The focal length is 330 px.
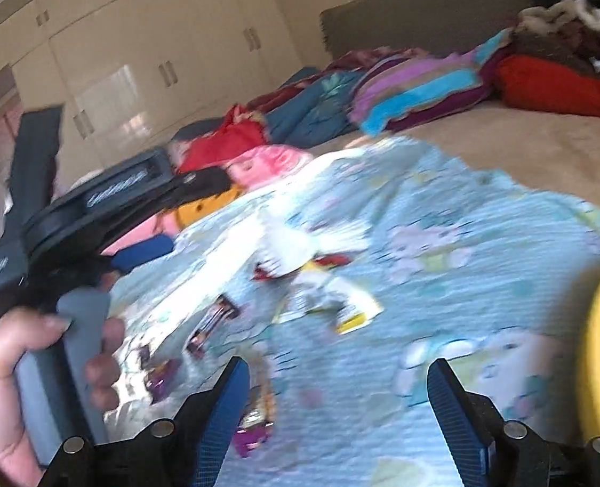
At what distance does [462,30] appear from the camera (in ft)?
3.896

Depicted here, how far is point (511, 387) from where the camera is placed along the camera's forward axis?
17.0cm

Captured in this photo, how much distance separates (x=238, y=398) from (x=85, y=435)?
0.101 metres

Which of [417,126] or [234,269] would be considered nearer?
[234,269]

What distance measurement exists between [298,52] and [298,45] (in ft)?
0.280

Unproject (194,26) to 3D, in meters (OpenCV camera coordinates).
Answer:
(-0.970, -1.914, 2.296)

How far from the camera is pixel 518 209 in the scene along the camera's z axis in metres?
0.291

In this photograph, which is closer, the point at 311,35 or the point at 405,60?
the point at 405,60

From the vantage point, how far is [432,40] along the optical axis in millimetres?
1358

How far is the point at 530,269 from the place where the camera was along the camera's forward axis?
232 millimetres

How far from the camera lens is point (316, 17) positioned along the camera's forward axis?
2.302 meters

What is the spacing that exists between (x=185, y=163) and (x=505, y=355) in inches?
33.87

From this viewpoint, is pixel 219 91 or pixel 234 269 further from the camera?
pixel 219 91

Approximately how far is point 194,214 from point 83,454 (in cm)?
61.9

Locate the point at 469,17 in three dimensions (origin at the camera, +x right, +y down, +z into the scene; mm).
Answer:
(742, -1113, 1126)

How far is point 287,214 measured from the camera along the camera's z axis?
1.671 feet

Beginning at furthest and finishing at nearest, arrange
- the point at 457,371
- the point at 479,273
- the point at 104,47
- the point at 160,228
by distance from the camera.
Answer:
the point at 104,47, the point at 160,228, the point at 479,273, the point at 457,371

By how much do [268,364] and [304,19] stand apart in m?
3.024

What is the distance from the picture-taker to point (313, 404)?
0.714ft

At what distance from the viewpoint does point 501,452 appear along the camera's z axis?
5.8 cm

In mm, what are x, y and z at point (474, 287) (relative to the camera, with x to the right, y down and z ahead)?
(148, 35, 248)

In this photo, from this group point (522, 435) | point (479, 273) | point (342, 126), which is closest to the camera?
point (522, 435)

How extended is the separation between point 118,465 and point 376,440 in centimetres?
16.4
